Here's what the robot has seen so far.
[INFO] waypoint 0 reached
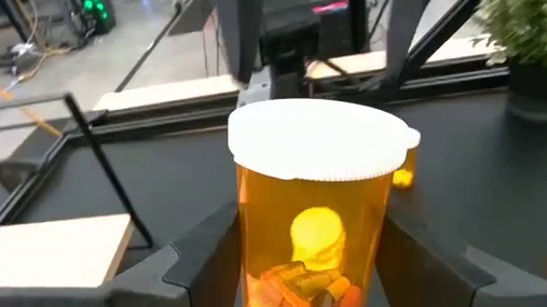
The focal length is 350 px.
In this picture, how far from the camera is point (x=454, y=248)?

0.072 m.

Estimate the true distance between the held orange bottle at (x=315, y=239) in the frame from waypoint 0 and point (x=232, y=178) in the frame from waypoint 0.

0.361 m.

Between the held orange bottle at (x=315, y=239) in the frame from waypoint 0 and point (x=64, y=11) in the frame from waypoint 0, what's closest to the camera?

The held orange bottle at (x=315, y=239) in the frame from waypoint 0.

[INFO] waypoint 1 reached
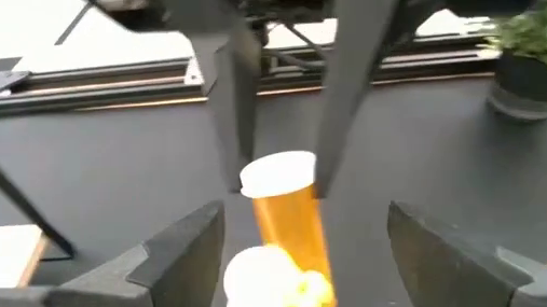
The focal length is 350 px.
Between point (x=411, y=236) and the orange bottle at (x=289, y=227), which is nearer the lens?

Point (x=411, y=236).

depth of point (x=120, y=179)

0.370 m.

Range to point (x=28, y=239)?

0.272 m.

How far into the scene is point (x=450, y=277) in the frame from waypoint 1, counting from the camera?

0.073 m.

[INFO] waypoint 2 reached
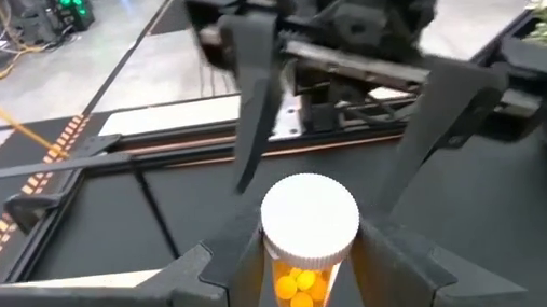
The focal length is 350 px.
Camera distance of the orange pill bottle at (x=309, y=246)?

0.087 m.

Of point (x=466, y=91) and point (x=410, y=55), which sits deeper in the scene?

Point (x=410, y=55).

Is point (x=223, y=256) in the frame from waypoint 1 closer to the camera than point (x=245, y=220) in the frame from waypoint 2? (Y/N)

N.

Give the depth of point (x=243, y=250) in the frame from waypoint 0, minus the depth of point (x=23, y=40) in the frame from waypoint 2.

-3.718 m.

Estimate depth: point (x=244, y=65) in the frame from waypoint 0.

0.149 m.

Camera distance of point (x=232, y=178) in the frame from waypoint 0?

0.435 m.

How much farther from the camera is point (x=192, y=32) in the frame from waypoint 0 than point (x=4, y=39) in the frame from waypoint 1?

1.112 m.

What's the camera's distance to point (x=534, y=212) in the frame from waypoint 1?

0.299 m.

